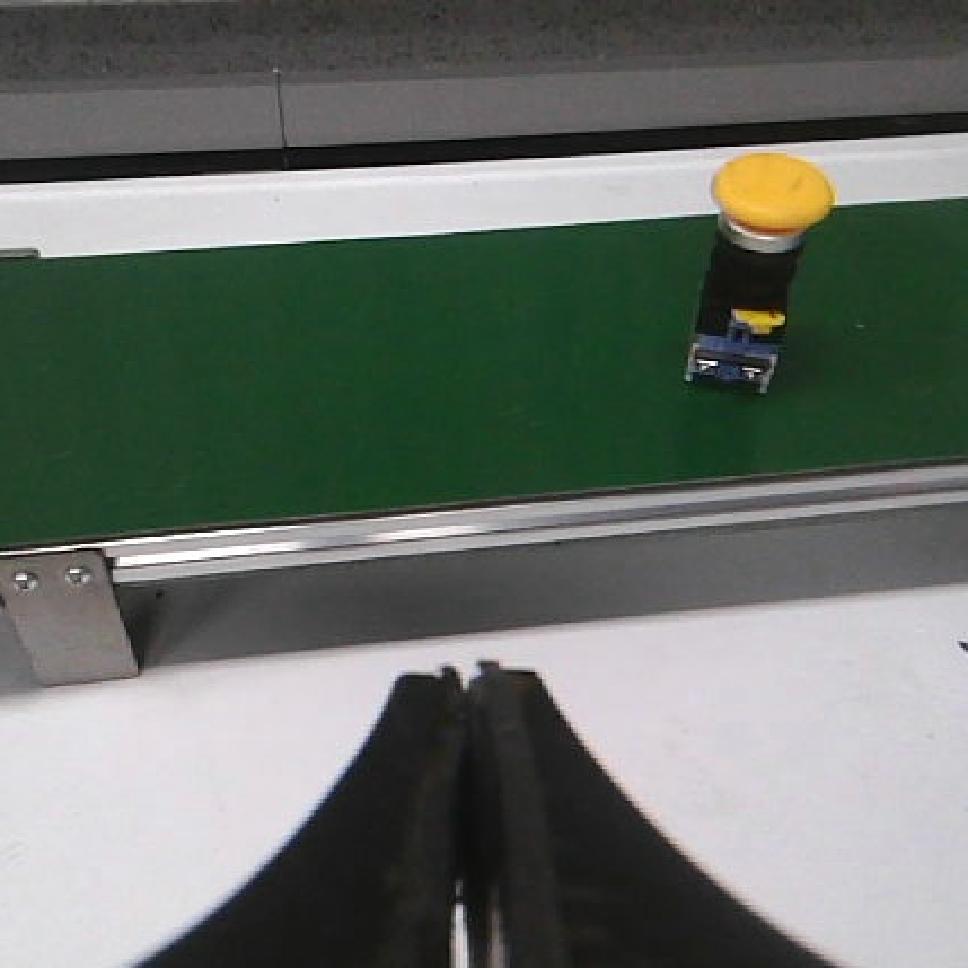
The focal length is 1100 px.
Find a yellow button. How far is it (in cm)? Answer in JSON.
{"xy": [775, 192], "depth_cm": 34.5}
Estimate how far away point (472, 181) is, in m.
0.600
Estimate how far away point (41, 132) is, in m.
0.576
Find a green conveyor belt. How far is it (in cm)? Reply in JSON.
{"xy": [19, 400], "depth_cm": 37.9}
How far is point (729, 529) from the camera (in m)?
0.373
